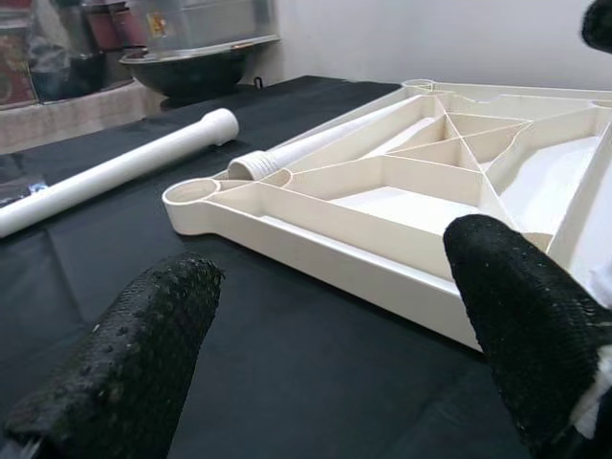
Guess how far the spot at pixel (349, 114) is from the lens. Approx. 54.3 centimetres.
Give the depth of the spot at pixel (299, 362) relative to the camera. Approx. 22.9 centimetres.
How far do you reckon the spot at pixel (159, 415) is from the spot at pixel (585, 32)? Approx. 17.9 centimetres.
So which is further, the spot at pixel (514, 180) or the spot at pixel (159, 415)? The spot at pixel (514, 180).
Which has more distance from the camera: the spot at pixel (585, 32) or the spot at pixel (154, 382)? The spot at pixel (585, 32).
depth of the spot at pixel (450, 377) Approx. 21.1 centimetres.
